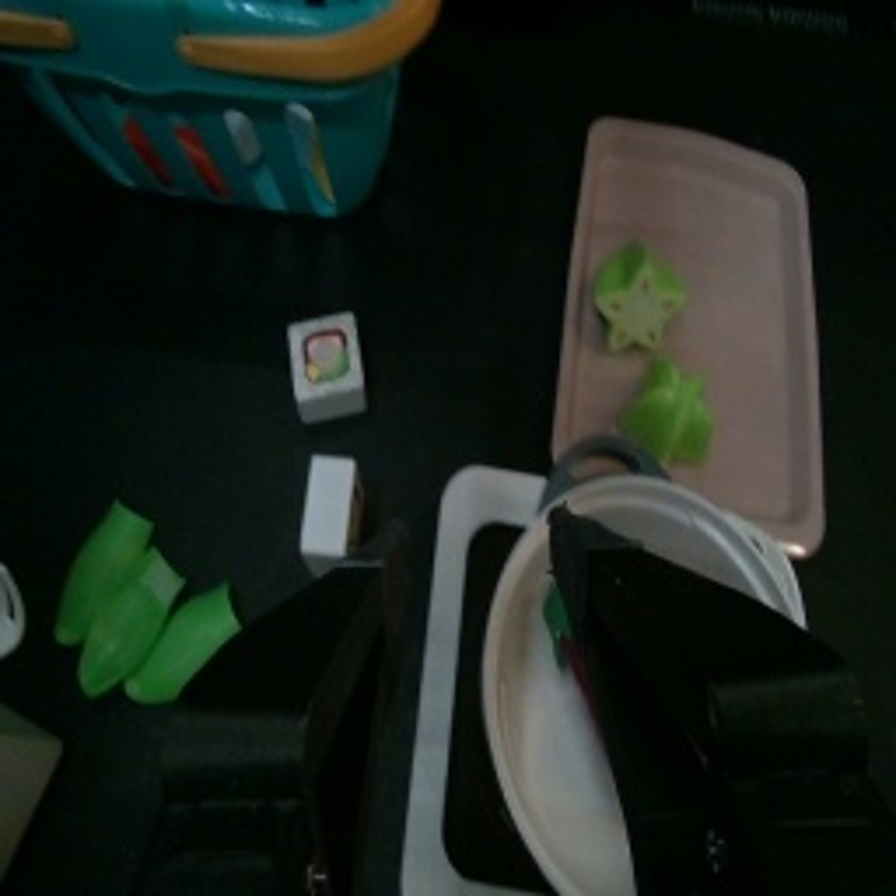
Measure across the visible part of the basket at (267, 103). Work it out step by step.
Real size ≈ 18.7 cm
Opposite edges: (43, 108), (393, 108)
Size in the image = 393 - 43 = 350 px
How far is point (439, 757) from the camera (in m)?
0.229
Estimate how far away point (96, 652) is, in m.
0.256
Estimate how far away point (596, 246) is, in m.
0.351
